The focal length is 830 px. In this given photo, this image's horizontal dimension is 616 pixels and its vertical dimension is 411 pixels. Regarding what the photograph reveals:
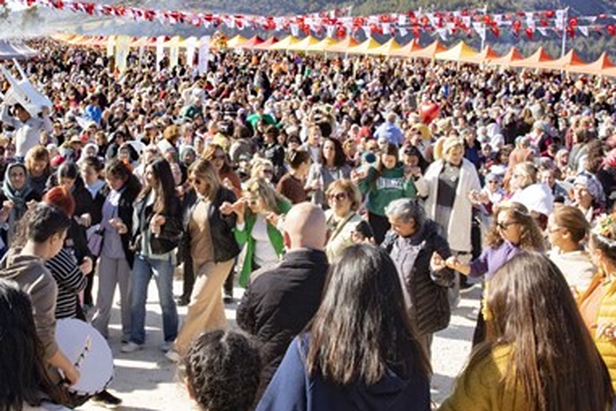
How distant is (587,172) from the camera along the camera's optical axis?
899 cm

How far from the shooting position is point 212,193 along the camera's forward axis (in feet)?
20.5

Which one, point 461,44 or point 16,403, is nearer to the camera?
point 16,403

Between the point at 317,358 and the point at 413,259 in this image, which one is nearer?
the point at 317,358

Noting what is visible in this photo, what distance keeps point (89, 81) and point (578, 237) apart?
21036 mm

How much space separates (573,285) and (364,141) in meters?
6.63

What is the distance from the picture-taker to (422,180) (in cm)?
805

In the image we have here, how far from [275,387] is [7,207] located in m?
4.76

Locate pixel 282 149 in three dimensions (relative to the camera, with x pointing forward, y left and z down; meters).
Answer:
(10.91, 0.35, -0.74)

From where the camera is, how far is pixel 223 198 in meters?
6.47

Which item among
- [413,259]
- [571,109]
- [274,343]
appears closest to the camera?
[274,343]

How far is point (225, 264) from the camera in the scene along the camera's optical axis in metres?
6.07

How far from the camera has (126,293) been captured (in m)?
6.87

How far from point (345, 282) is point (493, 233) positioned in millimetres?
3078

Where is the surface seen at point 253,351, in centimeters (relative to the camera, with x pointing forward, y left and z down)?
(210, 14, 37)

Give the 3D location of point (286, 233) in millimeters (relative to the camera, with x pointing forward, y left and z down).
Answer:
(3744, 100, 125)

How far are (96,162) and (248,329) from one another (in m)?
3.86

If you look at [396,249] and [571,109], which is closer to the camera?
[396,249]

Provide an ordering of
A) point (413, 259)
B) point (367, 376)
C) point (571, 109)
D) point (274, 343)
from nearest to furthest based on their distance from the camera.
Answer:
1. point (367, 376)
2. point (274, 343)
3. point (413, 259)
4. point (571, 109)

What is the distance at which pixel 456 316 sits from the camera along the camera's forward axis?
8109mm

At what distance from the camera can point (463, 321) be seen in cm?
798

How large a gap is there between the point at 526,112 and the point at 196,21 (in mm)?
18095

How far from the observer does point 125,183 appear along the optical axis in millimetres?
6729
